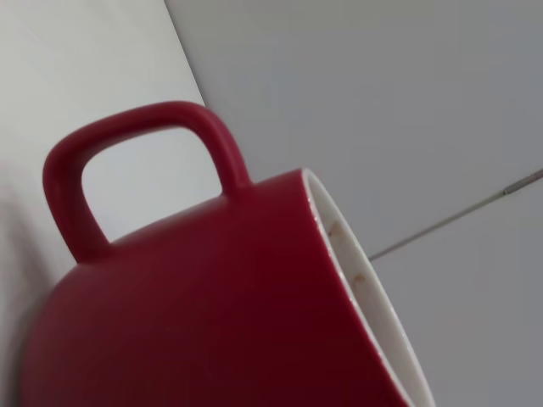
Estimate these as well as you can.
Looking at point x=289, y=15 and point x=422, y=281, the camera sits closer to point x=422, y=281.
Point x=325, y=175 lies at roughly 43 centimeters from the camera.
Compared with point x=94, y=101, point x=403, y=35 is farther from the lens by 17 centimeters.
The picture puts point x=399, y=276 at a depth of 38 centimeters.
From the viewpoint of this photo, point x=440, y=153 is 39 centimeters away.
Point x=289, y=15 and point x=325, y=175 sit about 17 centimeters from each other.
